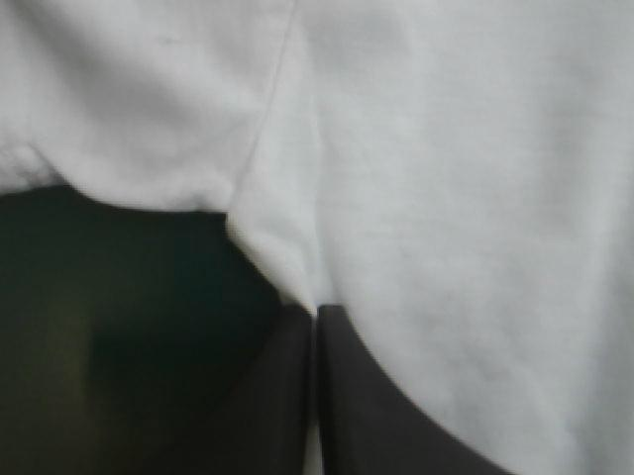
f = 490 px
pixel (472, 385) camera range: 12.2 cm.
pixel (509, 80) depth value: 12.6 cm.
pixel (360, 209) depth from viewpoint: 12.0 cm.
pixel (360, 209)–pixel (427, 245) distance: 1.9 cm.
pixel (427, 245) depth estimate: 12.2 cm.
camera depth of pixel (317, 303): 11.8 cm.
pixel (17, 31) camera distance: 11.1 cm.
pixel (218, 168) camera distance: 11.4 cm.
